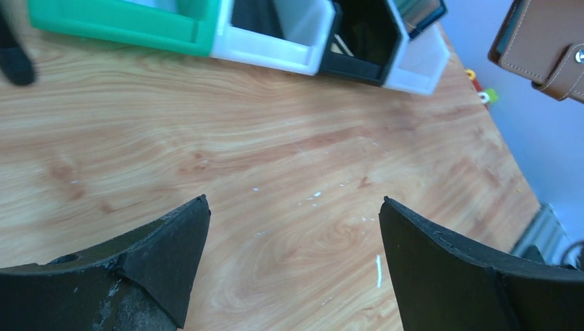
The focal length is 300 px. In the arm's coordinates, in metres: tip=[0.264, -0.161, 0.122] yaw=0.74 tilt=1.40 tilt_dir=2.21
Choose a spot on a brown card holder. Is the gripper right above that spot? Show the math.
Brown card holder: at (538, 45)
Where the gripper would land: (222, 247)
Error right in the picture ≈ 0.164 m
Error up in the picture ≈ 0.132 m
Picture right, in the arm's axes = (cos(yaw), sin(yaw)) = (cos(0.74), sin(0.74)) = (0.738, 0.674)
Picture up, in the arm's axes = (-sin(yaw), cos(yaw)) = (-0.674, 0.738)
Move = error right × picture right + error up × picture up = 0.164 × (0.738, 0.674) + 0.132 × (-0.674, 0.738) = (0.032, 0.208) m
New position = tip + move = (0.264, -0.161) + (0.032, 0.208) = (0.296, 0.047) m
Distance to move = √(0.032² + 0.208²) = 0.210 m
Lined up (within 0.02 m)? 0.210 ≥ 0.02, so no
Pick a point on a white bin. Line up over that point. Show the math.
White bin: at (293, 53)
Where the gripper would land: (222, 247)
Error right in the picture ≈ 0.035 m
Error up in the picture ≈ 0.193 m
Picture right, in the arm's axes = (cos(yaw), sin(yaw)) = (cos(0.74), sin(0.74)) = (0.738, 0.674)
Picture up, in the arm's axes = (-sin(yaw), cos(yaw)) = (-0.674, 0.738)
Move = error right × picture right + error up × picture up = 0.035 × (0.738, 0.674) + 0.193 × (-0.674, 0.738) = (-0.104, 0.166) m
New position = tip + move = (0.264, -0.161) + (-0.104, 0.166) = (0.160, 0.005) m
Distance to move = √((-0.104)² + 0.166²) = 0.196 m
Lined up before the move (within 0.02 m)? 0.196 ≥ 0.02, so no
